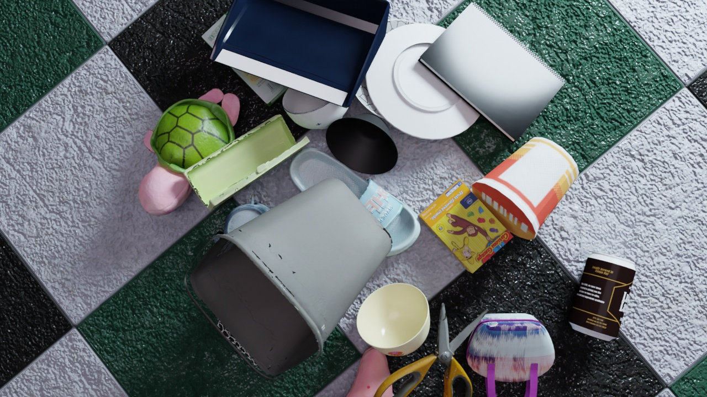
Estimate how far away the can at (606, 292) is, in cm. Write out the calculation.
Edge pixels: (612, 255), (590, 336)
Real span ~ 13.3 cm
Apparent span = sqrt((612 - 590)**2 + (336 - 255)**2) = 84 px
Focal length ~ 510 px
Depth = focal length * real span / apparent span = 510 * 13.3 / 84 = 80.8 cm
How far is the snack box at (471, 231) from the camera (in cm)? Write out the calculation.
Edge pixels: (439, 196), (493, 255)
Real span ~ 13.3 cm
Apparent span = sqrt((493 - 439)**2 + (255 - 196)**2) = 80 px
Depth = focal length * real span / apparent span = 510 * 13.3 / 80 = 84.8 cm
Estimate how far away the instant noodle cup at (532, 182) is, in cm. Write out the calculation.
Edge pixels: (496, 217), (566, 151)
Real span ~ 15.2 cm
Apparent span = sqrt((566 - 496)**2 + (217 - 151)**2) = 96 px
Depth = focal length * real span / apparent span = 510 * 15.2 / 96 = 80.8 cm
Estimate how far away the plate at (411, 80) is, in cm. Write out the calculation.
Edge pixels: (397, 27), (442, 139)
Real span ~ 19.9 cm
Apparent span = sqrt((442 - 397)**2 + (139 - 27)**2) = 121 px
Depth = focal length * real span / apparent span = 510 * 19.9 / 121 = 83.9 cm
